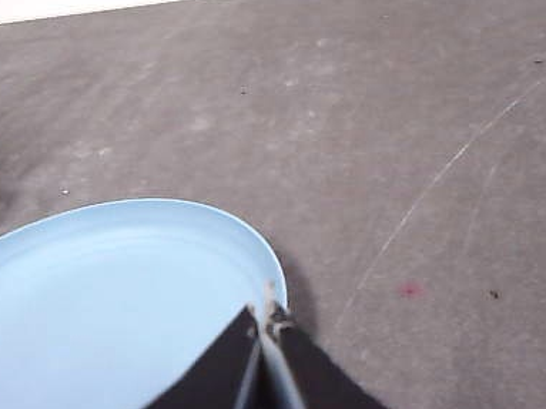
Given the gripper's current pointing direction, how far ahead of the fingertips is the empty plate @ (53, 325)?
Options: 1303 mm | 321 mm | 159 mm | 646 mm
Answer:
159 mm
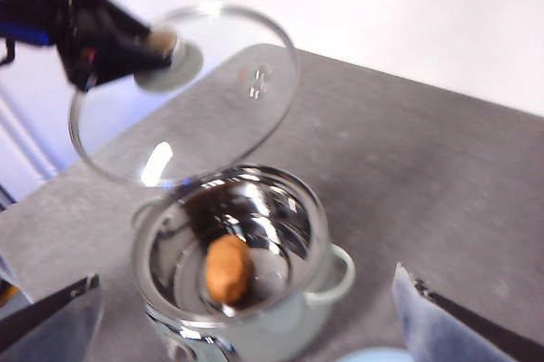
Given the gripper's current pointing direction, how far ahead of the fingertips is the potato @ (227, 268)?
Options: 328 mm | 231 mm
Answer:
328 mm
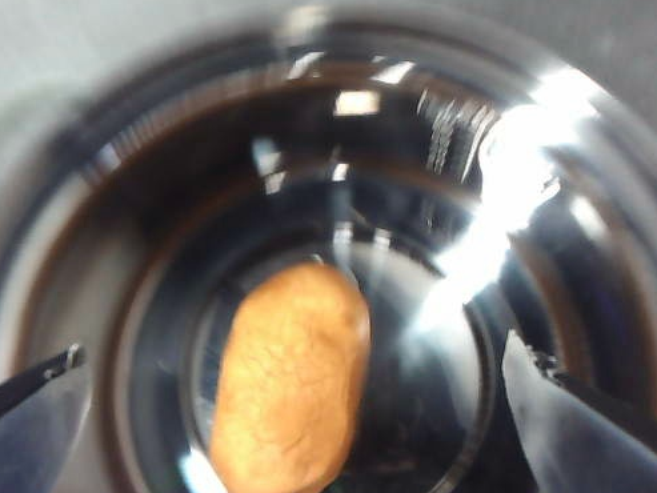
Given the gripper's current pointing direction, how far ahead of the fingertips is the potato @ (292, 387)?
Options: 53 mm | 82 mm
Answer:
53 mm
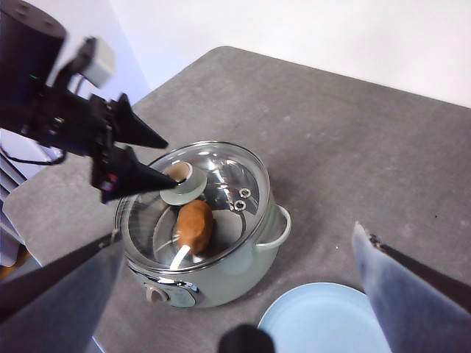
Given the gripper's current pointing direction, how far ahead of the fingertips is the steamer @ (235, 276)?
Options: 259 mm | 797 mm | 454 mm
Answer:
259 mm
